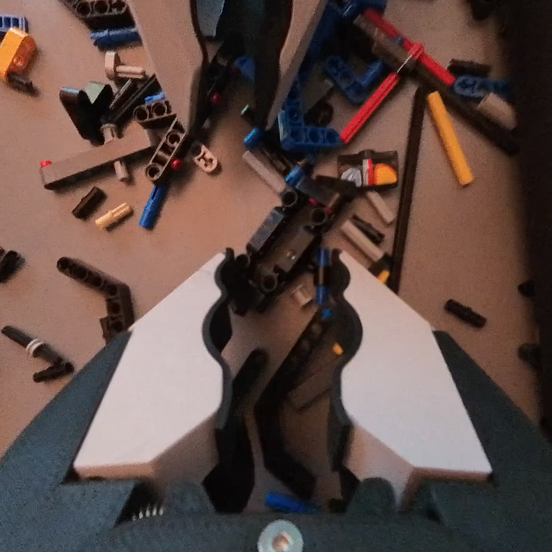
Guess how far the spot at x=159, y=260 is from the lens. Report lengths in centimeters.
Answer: 16.3 centimeters
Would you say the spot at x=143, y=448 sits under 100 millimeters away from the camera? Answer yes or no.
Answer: Yes
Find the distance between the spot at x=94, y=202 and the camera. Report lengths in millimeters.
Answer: 165 millimeters
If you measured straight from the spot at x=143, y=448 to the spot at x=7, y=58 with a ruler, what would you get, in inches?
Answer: 7.4 inches
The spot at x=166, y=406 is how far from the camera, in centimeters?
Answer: 7.2 centimeters
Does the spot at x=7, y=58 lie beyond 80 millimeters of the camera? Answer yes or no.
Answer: Yes
